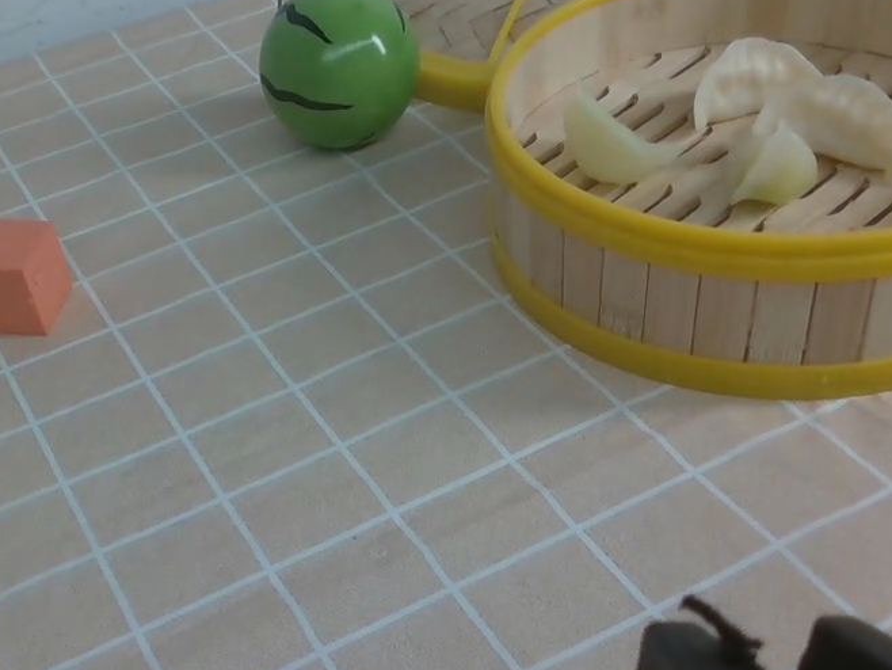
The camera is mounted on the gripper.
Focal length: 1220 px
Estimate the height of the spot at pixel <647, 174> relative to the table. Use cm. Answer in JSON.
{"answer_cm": 3.9}
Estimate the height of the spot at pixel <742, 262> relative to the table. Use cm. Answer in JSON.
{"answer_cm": 5.9}
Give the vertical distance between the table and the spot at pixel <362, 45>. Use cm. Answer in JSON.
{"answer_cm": 5.7}
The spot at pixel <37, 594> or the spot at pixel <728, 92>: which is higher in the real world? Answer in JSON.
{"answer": "spot at pixel <728, 92>"}
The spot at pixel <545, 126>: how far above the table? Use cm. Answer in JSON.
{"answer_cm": 4.1}
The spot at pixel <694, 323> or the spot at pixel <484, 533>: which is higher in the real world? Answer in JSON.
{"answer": "spot at pixel <694, 323>"}
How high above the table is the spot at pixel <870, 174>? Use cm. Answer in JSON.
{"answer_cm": 3.2}
